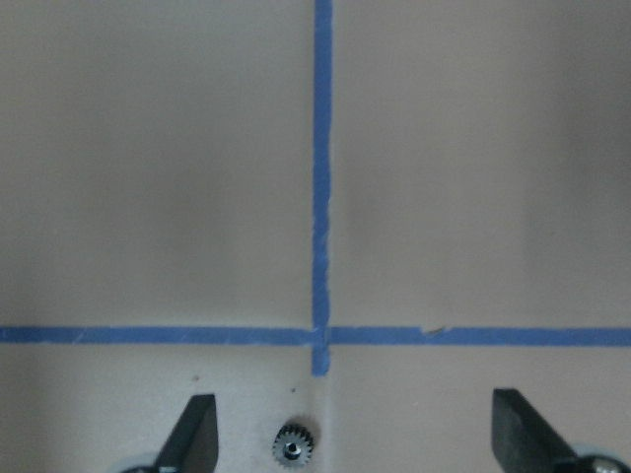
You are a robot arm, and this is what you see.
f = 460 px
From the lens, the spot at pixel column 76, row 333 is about 26 cm away.
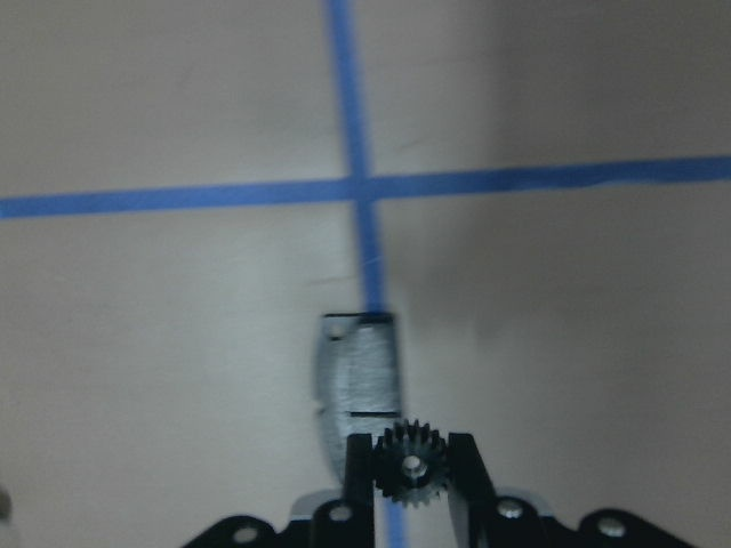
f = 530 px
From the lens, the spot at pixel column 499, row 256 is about 23 cm away.
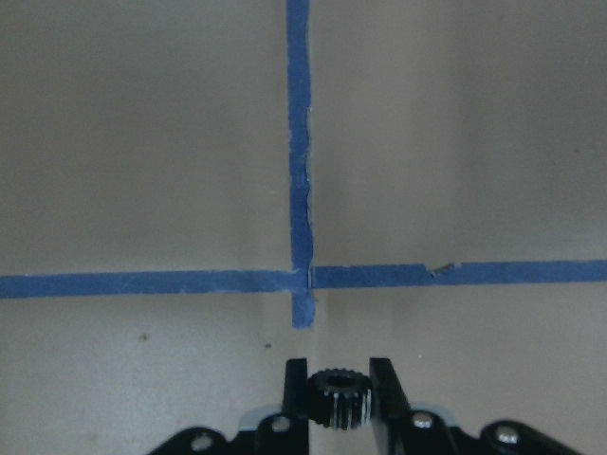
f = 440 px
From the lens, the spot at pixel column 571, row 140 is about 20 cm away.
